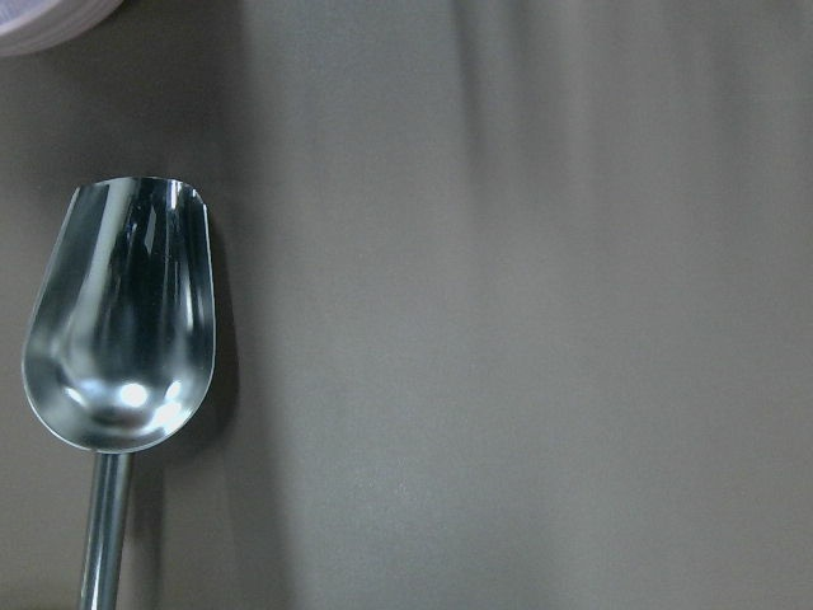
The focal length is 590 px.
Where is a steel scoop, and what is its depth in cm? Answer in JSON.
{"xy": [121, 331], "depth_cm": 30.7}
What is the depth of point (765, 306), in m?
0.36
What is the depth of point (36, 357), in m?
0.30
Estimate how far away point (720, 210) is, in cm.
35.1
